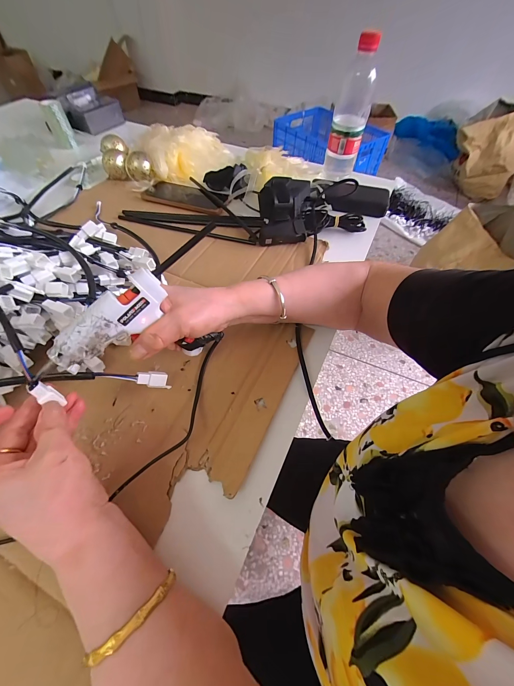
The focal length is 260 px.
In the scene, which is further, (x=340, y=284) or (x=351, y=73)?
(x=351, y=73)

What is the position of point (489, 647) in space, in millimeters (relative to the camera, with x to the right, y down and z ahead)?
(105, 137, 118)

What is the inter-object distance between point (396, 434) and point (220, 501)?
0.18 meters

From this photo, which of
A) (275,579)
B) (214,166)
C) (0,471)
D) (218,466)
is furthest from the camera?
(275,579)

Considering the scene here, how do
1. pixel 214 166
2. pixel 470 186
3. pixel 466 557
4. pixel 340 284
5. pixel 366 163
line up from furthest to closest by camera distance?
pixel 470 186, pixel 366 163, pixel 214 166, pixel 340 284, pixel 466 557

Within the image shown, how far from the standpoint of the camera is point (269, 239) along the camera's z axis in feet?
1.42

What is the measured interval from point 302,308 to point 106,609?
0.29 meters

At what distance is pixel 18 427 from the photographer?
0.704 ft

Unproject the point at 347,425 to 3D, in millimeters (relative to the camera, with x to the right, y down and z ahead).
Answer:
(370, 337, 1071)

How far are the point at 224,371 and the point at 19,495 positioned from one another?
19.7 cm

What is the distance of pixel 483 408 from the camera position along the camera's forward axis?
0.19m

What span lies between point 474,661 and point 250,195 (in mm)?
590

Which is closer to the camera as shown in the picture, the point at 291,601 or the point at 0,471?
the point at 0,471

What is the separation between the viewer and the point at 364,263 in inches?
12.71

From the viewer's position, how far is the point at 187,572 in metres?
0.22

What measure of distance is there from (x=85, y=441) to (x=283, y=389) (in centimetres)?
22.0

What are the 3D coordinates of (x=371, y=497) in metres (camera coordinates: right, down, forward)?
(0.098, 0.132, 0.224)

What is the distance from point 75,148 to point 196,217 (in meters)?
0.51

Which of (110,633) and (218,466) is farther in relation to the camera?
(218,466)

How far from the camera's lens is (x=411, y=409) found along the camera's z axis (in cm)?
24.5

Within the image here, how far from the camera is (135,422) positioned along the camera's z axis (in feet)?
0.93

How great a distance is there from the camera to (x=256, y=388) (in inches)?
12.01

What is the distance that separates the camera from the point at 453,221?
1187mm
